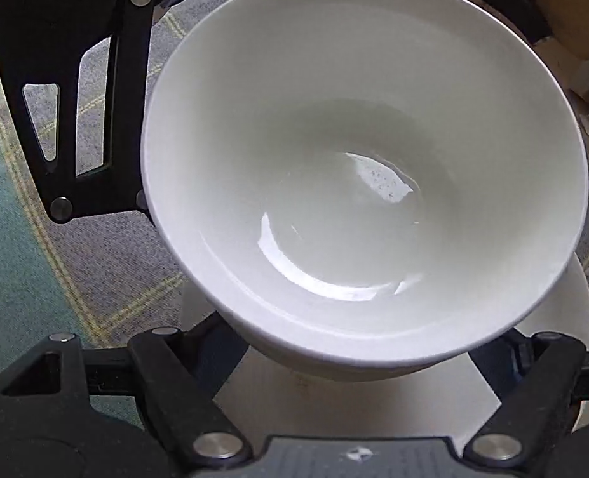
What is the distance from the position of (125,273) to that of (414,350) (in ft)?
0.638

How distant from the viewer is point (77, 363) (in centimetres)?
8.1

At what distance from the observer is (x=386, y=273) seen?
0.430ft

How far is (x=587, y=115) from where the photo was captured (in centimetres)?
30.7

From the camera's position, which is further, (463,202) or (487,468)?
(463,202)

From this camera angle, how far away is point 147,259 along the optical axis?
0.808 ft

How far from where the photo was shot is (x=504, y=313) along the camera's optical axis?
8.9 centimetres

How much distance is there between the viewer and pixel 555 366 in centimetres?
7.9

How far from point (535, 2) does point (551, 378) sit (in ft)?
0.973

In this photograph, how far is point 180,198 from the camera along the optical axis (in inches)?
3.96

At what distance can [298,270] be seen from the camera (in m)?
0.131

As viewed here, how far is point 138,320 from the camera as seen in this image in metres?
0.231

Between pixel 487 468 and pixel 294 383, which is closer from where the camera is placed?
pixel 487 468

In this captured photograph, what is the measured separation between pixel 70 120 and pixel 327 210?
3.17 inches

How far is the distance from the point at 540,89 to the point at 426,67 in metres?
0.035

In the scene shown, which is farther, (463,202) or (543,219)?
(463,202)

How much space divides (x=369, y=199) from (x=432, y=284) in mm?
33

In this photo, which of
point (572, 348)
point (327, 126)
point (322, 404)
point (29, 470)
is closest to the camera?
point (29, 470)

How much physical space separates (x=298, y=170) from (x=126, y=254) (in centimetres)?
14.5

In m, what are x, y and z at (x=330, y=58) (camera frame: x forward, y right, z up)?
(0.130, 0.010, 0.053)

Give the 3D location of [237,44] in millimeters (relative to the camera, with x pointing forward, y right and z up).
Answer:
(116, -16, 51)

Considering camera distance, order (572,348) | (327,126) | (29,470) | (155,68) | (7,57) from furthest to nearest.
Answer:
(155,68) > (327,126) > (7,57) > (572,348) > (29,470)

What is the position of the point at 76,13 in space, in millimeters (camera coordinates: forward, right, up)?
(114, -65, 62)
